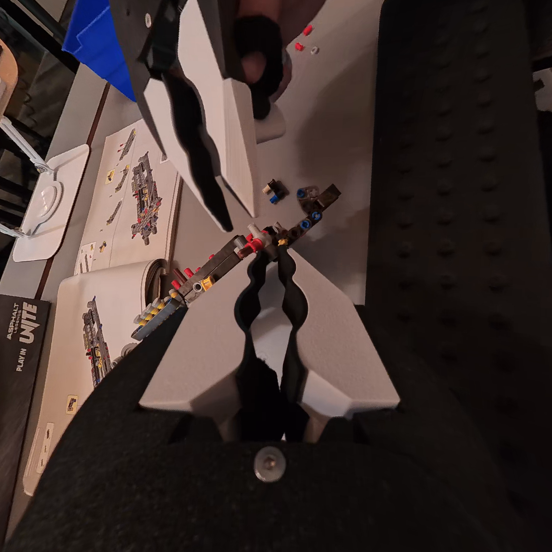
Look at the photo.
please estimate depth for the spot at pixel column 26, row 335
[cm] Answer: 35.7 cm
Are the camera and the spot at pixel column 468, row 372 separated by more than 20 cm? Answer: No
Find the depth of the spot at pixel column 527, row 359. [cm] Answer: 13.6 cm
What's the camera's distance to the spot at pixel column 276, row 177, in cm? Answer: 27.1 cm
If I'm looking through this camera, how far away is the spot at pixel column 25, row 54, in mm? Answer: 3170 mm
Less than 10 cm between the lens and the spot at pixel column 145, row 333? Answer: No
